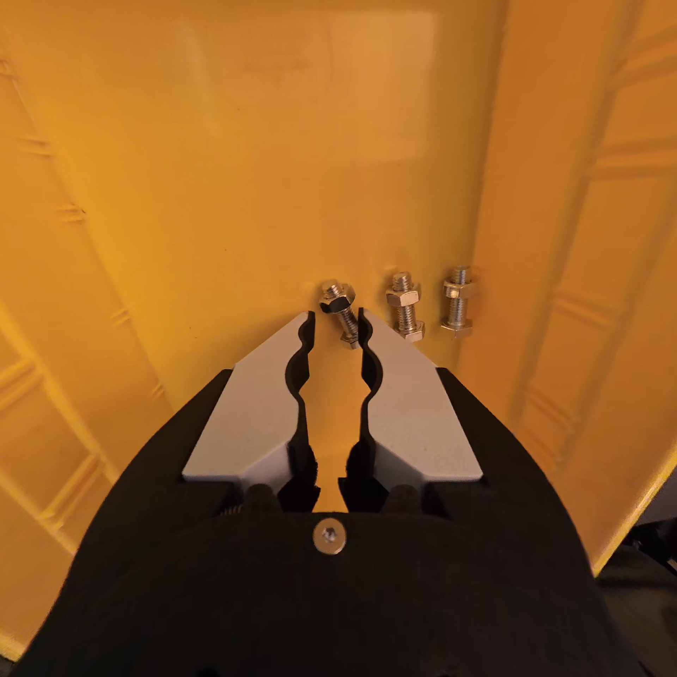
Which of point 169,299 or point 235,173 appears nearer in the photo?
point 235,173

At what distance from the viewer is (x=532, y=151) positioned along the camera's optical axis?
0.366 ft

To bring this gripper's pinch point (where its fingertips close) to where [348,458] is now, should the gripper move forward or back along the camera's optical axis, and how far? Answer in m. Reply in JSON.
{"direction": "forward", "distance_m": 0.062}

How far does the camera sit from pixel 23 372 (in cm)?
9.5

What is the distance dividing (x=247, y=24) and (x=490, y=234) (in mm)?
130

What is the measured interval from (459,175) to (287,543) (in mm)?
158

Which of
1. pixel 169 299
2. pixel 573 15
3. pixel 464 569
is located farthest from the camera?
pixel 169 299

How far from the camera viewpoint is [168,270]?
137 mm

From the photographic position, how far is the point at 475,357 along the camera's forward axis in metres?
0.168

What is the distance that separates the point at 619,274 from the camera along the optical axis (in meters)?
0.091

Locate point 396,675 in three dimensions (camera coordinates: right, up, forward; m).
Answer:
(0.007, -0.044, 0.037)

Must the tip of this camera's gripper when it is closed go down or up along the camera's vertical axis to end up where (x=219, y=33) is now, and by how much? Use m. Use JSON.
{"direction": "up", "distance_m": 0.096}

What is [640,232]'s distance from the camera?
8.4cm

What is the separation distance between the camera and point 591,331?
0.337 ft

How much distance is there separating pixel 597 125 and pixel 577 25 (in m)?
0.032

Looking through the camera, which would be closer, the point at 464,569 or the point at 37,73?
the point at 464,569

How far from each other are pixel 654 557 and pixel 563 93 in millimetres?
2268

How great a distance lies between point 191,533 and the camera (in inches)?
1.99

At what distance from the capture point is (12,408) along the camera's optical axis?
0.091 m

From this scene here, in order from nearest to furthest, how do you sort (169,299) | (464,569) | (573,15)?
1. (464,569)
2. (573,15)
3. (169,299)

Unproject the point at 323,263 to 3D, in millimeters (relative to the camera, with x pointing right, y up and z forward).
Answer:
(-7, 39, 146)

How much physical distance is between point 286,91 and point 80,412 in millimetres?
152

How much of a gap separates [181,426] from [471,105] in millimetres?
168

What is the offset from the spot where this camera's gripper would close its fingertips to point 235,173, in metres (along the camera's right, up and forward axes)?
(-0.044, 0.057, -0.030)

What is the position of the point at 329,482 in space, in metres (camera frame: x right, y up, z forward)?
(-0.007, -0.110, 0.217)

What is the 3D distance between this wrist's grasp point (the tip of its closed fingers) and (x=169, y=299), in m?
0.085

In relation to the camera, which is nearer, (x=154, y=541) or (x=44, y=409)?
(x=154, y=541)
